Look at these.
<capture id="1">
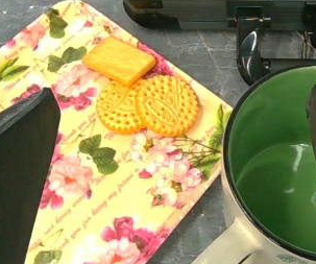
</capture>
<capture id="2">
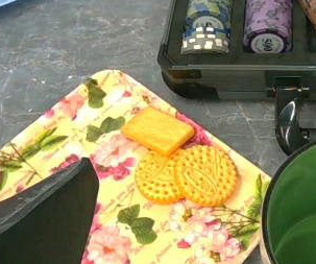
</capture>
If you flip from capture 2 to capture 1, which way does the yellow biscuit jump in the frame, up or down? up
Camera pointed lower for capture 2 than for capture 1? no
